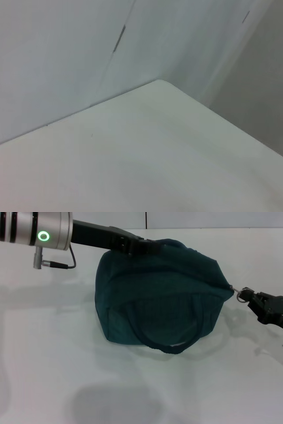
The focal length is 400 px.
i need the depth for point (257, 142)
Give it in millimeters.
From where the picture was taken, point (257, 142) is about 780 mm away.

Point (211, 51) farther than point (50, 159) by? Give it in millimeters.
Relative to the camera, point (211, 51) is deeper than point (50, 159) by 615 mm.

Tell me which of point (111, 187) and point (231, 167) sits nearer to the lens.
In the depth comparison of point (111, 187) and point (231, 167), the closer one is point (111, 187).

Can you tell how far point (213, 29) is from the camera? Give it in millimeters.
The range from the camera to point (213, 29) is 986 mm.

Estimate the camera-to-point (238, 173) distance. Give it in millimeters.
Point (238, 173) appears at a camera distance of 664 mm.

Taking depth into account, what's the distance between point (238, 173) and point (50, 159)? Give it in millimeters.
The actual distance between point (238, 173) and point (50, 159) is close to 325 mm.

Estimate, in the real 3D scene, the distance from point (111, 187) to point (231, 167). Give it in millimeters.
Measured point to point, point (111, 187) and point (231, 167) are 251 mm apart.

